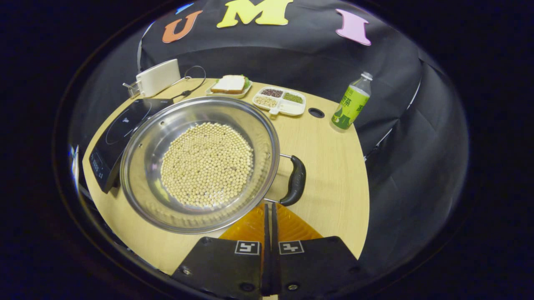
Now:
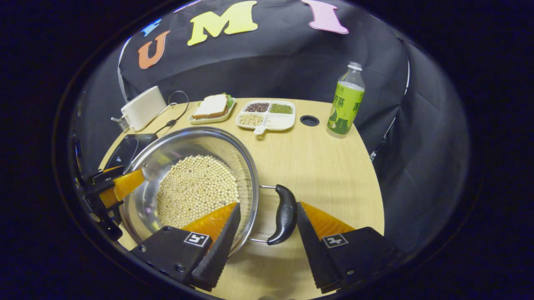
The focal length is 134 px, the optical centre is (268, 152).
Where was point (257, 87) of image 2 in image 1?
[273, 76]
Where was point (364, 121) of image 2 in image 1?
[362, 125]
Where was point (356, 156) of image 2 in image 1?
[352, 150]
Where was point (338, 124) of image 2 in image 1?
[341, 120]
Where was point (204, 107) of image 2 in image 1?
[223, 84]
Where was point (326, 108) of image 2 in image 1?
[332, 106]
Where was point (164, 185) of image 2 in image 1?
[175, 146]
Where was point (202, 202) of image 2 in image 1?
[213, 165]
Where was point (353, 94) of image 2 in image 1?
[359, 98]
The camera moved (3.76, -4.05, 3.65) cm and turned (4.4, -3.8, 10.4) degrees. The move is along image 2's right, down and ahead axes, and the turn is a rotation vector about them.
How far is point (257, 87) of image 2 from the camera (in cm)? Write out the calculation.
Match in image 1: (273, 76)
Lens distortion: too large to triangulate
Depth ≈ 55.2 cm
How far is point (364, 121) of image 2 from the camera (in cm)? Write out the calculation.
Match in image 1: (362, 125)
Lens distortion: too large to triangulate
Depth ≈ 56.8 cm
